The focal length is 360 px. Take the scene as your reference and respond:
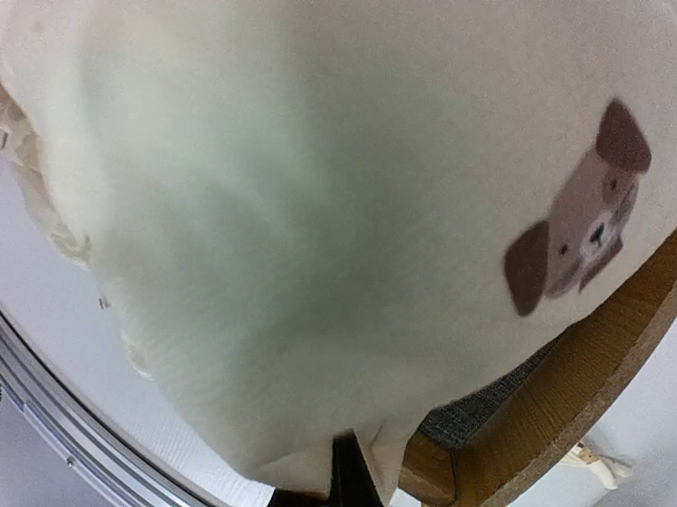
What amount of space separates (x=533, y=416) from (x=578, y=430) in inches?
0.72

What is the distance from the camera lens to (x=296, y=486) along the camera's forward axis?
6.4 centimetres

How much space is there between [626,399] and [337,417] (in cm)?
23.7

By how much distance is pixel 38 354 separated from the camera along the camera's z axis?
0.281 m

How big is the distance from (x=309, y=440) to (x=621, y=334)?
0.333ft

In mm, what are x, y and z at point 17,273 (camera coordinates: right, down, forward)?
(-325, 19, 279)

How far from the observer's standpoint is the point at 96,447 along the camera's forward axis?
0.263m

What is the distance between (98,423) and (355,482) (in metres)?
0.319

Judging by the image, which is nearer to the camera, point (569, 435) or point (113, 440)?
point (569, 435)

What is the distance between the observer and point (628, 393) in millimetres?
181

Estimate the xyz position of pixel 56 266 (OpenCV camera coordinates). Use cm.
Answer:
(-24.6, 1.1, 26.2)

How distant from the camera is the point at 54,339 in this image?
272 millimetres

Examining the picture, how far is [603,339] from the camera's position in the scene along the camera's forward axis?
0.315ft

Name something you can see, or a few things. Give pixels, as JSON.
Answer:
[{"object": "cover", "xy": [317, 211]}]

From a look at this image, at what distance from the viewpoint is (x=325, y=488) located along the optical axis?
0.214ft

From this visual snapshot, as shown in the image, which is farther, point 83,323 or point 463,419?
point 83,323

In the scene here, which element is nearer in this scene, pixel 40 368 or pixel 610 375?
pixel 610 375

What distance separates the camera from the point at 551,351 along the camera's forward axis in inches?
4.62
